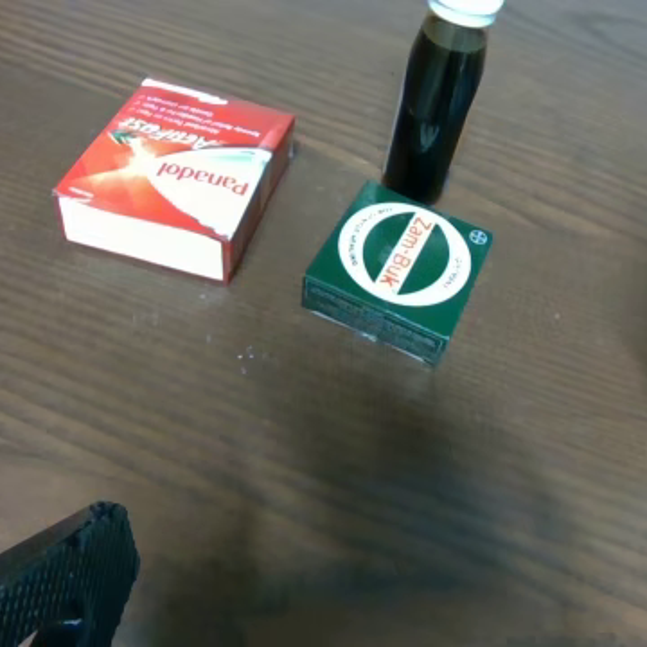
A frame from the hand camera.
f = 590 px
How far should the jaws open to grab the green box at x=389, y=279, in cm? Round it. 6 cm.
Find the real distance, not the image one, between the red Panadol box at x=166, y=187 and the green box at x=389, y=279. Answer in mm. 97 mm.
